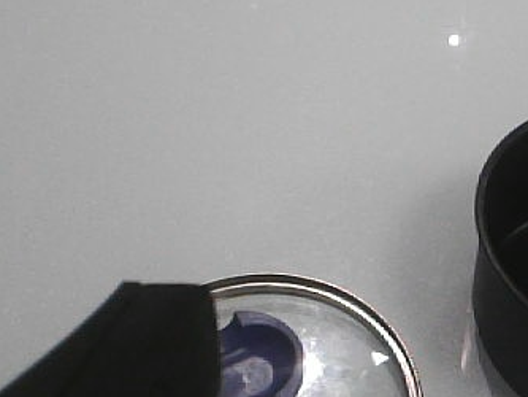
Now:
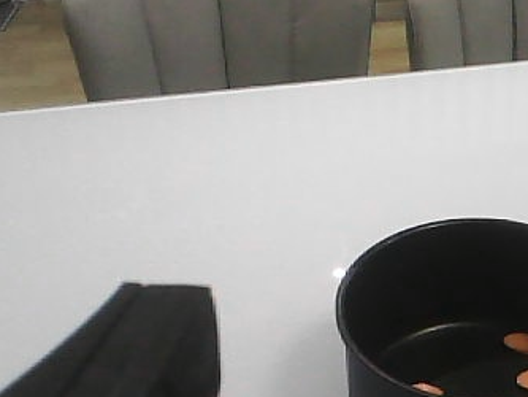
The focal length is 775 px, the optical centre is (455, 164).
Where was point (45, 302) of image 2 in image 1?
[168, 95]
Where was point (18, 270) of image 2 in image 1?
[143, 51]
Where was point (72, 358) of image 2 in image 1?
on the gripper
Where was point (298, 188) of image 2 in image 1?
[441, 2]
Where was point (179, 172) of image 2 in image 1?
out of view
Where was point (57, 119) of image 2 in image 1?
out of view
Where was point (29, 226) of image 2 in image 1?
out of view
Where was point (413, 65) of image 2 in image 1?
out of view
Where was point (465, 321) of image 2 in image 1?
out of view
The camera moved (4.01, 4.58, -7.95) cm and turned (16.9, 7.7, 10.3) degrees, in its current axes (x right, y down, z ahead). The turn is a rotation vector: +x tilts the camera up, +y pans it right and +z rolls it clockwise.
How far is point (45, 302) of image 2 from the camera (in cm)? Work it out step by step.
Match in image 1: (168, 95)
Lens distortion: small
Corrected for the turn = (168, 95) rotated by (-16.9, -7.7, -10.3) degrees = (45, 396)
Disparity in y = 396 − 302 = 94 px
Pixels from centre = 396 − 164 = 232 px
Depth = (focal length × move down − pixels from centre × move ahead) ÷ disparity = (775 × 4.58 − 232 × (-7.95)) ÷ 94 = (3549.5 − (-1844.4)) ÷ 94 = 5393.9 ÷ 94 = 57.4 cm
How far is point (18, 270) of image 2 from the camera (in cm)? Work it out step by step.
Match in image 1: (143, 51)
Lens distortion: small
Corrected for the turn = (143, 51) rotated by (-16.9, -7.7, -10.3) degrees = (14, 353)
Disparity in y = 353 − 270 = 83 px
Pixels from centre = 353 − 164 = 189 px
Depth = (focal length × move down − pixels from centre × move ahead) ÷ disparity = (775 × 4.58 − 189 × (-7.95)) ÷ 83 = (3549.5 − (-1502.55)) ÷ 83 = 5052.05 ÷ 83 = 60.9 cm
